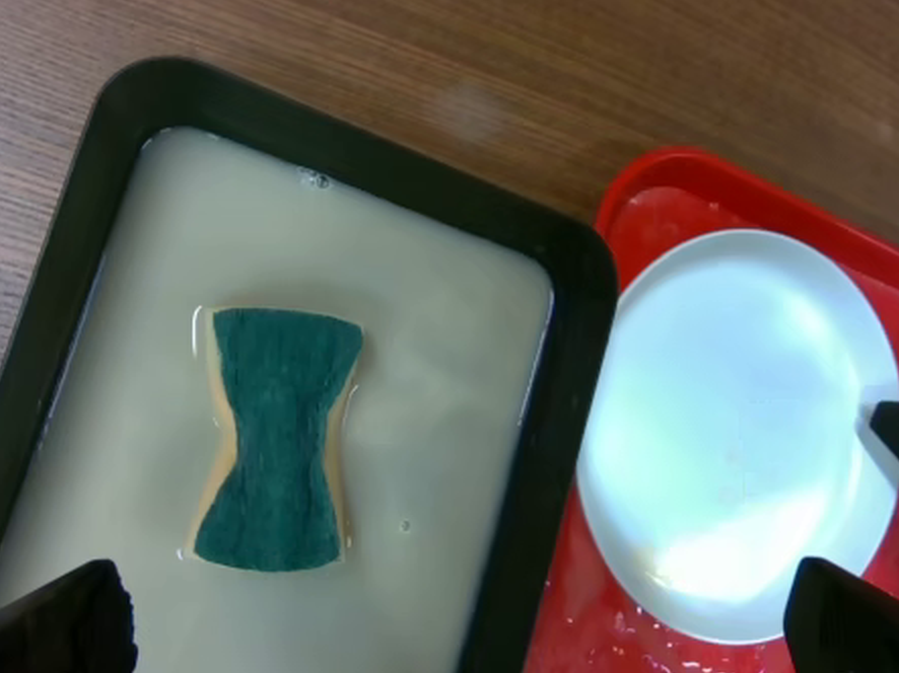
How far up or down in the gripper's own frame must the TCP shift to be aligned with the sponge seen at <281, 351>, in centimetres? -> In gripper coordinates, the vertical correction needed to align with the sponge seen at <281, 351> is 2.1 cm down.
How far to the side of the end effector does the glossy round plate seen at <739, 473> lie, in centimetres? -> It's 13.5 cm to the right.
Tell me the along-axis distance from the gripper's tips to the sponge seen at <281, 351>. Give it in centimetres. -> Around 12.8 cm forward.
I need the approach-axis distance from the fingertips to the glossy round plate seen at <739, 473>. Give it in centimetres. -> Around 19.0 cm forward.
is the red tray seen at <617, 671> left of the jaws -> no
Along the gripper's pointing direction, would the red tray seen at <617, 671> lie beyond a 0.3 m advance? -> no
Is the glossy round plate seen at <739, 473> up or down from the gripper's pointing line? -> Go down.
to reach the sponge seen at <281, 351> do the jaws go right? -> no
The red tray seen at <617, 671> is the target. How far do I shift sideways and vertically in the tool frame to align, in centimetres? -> You'd move 7.1 cm to the right and 18.2 cm down.
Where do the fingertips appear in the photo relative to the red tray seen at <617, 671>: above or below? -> In the photo, the fingertips are above the red tray seen at <617, 671>.
